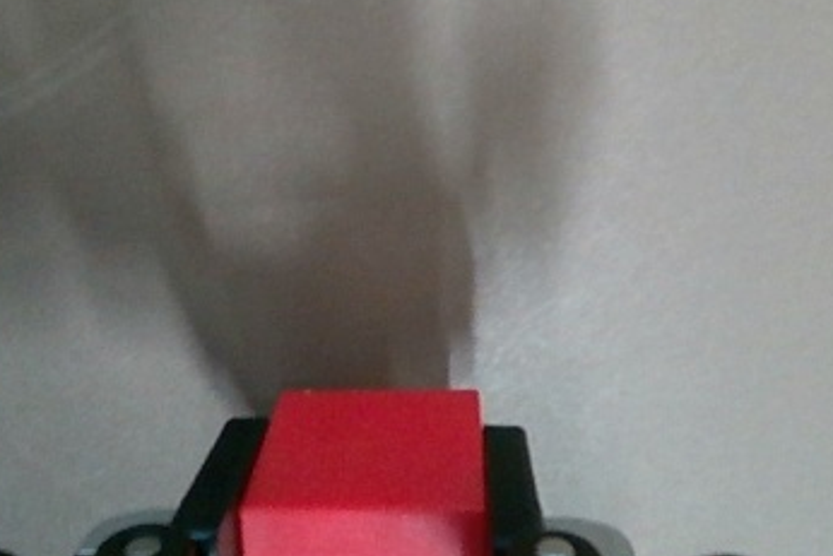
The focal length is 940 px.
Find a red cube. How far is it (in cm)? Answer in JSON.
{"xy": [364, 525], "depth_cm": 12.8}
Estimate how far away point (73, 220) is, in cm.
16.4
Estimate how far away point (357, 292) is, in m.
0.17
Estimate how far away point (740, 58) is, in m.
0.16
